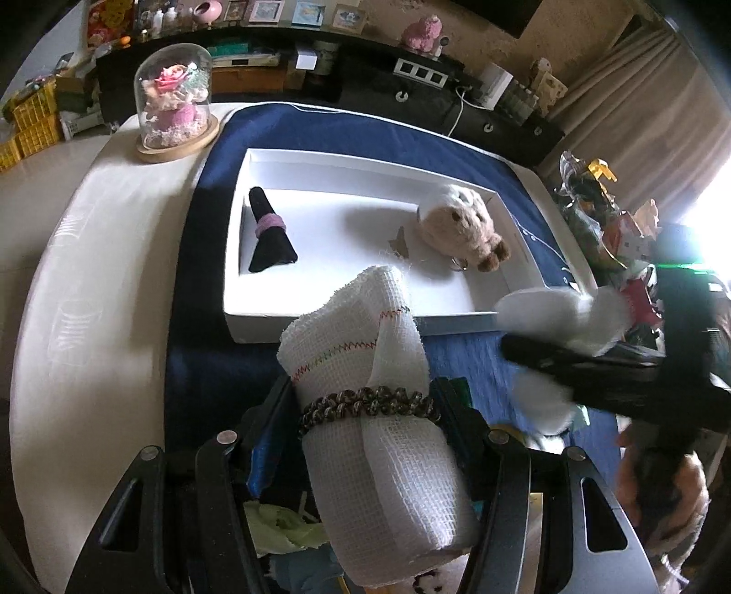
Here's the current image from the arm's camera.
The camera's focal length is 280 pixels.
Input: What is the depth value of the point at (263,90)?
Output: 85.6 cm.
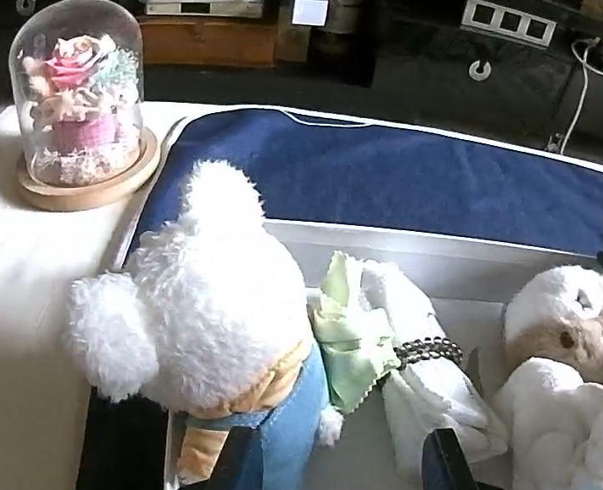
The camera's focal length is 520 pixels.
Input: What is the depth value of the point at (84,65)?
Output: 32.6 cm.
